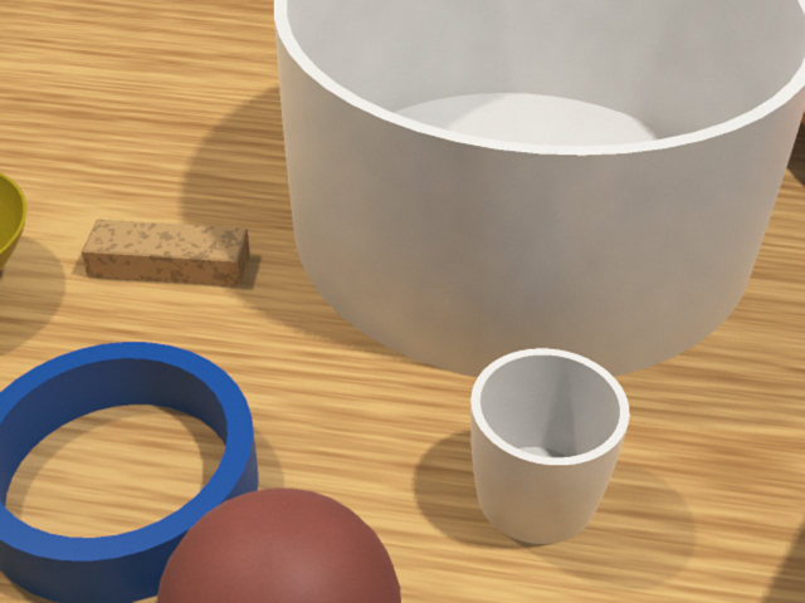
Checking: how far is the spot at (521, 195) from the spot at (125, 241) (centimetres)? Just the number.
17.9

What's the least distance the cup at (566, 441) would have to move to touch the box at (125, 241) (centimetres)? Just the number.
13.0

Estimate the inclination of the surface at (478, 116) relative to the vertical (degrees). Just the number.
90

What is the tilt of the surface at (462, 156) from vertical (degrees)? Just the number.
0

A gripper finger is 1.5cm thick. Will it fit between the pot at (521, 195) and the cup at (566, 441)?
yes

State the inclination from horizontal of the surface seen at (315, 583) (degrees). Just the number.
26

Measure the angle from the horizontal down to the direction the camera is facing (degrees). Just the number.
42

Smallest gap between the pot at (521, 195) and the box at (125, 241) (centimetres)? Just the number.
1.9

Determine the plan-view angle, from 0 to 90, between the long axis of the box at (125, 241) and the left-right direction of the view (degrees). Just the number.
5

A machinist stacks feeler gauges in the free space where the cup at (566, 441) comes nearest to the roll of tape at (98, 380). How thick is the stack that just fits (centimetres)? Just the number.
7.1

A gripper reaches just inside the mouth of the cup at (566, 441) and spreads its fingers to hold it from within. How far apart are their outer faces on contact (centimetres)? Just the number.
4.3

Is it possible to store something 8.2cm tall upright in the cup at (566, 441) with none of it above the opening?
no

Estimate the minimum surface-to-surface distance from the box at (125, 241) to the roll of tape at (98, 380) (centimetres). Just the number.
5.8

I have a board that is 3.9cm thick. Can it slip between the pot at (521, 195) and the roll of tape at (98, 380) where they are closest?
yes

